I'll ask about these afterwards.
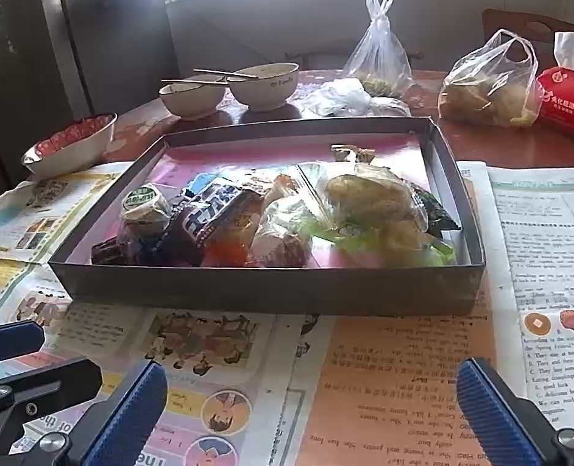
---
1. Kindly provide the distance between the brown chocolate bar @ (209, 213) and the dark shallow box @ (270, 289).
approx. 6.4 centimeters
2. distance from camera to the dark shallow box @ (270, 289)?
approx. 21.3 centimeters
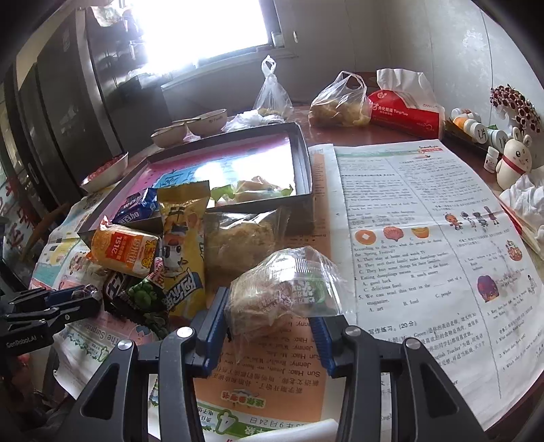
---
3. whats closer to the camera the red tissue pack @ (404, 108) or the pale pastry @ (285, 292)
the pale pastry
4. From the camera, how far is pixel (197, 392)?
approx. 9.6 centimeters
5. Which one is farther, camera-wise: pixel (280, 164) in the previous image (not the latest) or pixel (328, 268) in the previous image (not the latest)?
pixel (280, 164) in the previous image (not the latest)
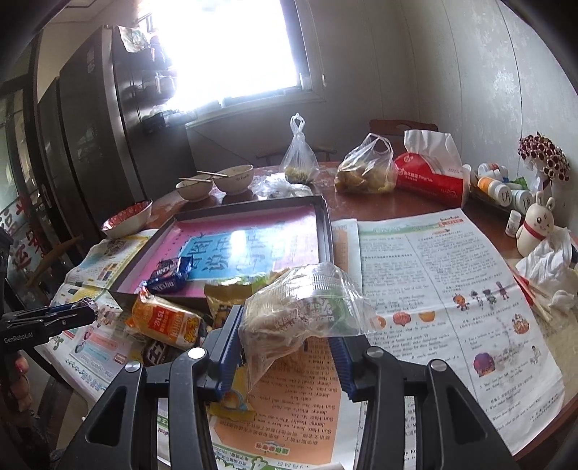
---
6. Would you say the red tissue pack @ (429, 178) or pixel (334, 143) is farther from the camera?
pixel (334, 143)
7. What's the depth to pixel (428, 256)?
approx. 26.2 centimeters
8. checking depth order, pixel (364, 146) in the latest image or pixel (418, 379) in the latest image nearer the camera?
pixel (418, 379) in the latest image
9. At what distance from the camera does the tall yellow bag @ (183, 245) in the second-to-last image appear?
approx. 11.4 centimeters
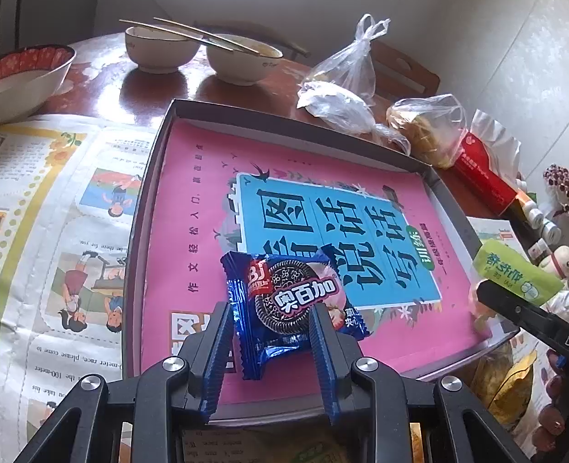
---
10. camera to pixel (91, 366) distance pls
approx. 10.1 centimeters
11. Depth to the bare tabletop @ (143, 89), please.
approx. 27.8 centimeters
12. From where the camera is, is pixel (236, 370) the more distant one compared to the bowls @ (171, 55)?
no
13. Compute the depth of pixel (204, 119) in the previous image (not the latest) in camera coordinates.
approx. 118.1 centimeters
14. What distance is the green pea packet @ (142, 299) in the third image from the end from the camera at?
approx. 11.6 centimeters
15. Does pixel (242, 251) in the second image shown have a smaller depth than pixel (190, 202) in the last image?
yes
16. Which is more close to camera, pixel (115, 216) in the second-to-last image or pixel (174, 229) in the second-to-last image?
pixel (174, 229) in the second-to-last image
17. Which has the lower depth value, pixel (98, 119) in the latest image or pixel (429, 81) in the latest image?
pixel (98, 119) in the latest image
